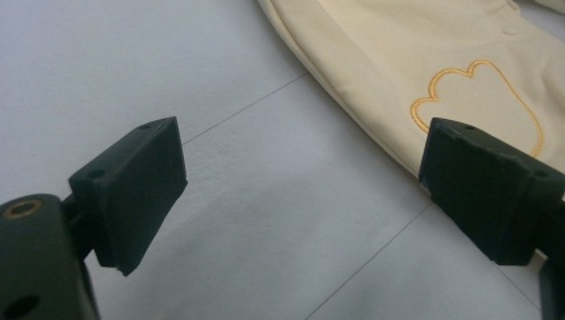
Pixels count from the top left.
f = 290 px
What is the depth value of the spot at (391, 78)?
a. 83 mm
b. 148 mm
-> b
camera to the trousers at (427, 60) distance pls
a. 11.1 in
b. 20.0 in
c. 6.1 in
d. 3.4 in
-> c
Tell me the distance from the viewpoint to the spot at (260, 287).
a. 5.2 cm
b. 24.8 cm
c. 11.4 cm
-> c
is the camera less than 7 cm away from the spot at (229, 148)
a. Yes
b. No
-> b
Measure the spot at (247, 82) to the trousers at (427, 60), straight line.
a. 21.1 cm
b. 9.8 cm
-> b
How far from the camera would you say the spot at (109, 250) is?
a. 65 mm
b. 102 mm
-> a
